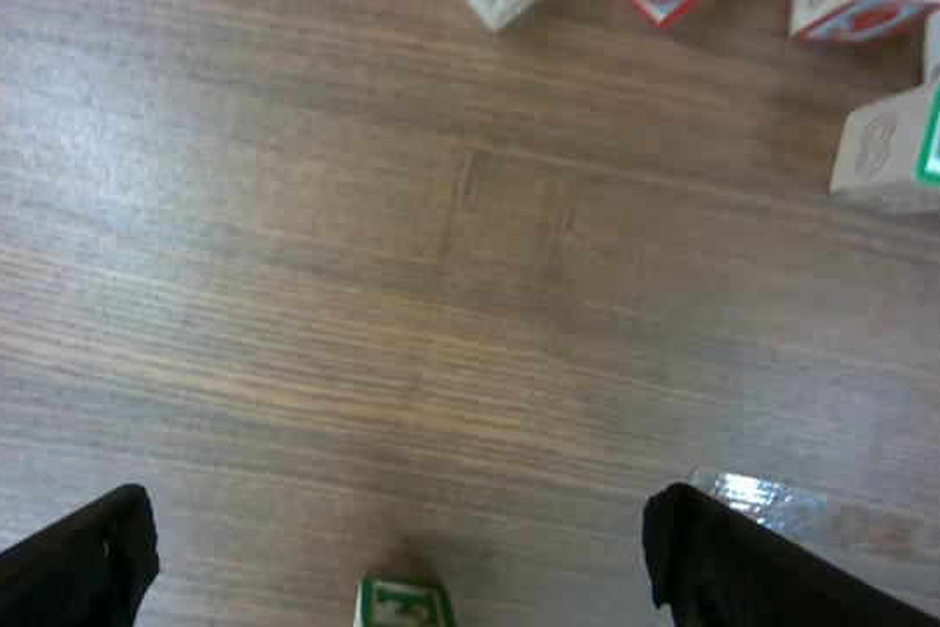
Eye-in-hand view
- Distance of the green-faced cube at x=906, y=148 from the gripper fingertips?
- 18.6 cm
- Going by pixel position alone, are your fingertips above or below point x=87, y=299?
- below
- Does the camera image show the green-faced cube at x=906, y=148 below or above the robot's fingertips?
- above
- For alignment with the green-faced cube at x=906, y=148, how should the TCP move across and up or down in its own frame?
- 14.9 cm right, 4.3 cm up
